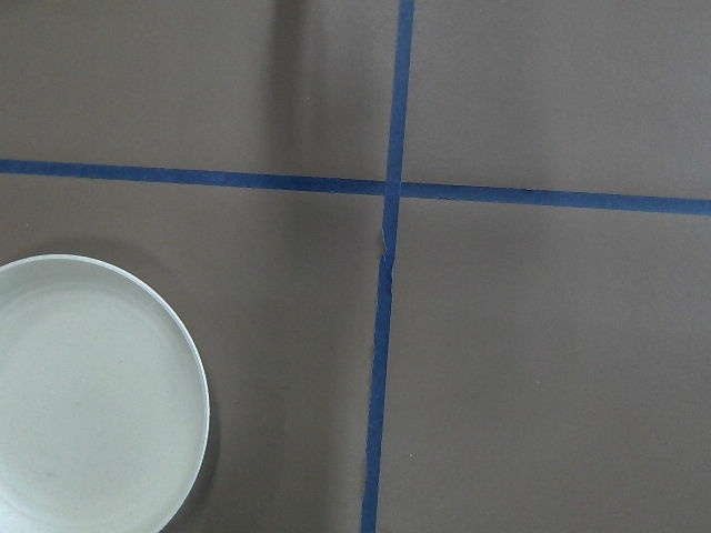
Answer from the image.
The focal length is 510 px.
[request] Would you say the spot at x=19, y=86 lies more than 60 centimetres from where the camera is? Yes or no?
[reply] No
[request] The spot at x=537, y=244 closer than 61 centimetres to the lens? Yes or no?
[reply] Yes
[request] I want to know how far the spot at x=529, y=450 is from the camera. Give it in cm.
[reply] About 33.7 centimetres.
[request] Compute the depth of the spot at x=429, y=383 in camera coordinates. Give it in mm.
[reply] About 342 millimetres.
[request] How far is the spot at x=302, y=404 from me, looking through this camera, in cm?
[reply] It's roughly 34.7 centimetres from the lens.
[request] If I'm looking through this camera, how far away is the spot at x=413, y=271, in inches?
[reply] The spot at x=413, y=271 sits about 13.6 inches away.
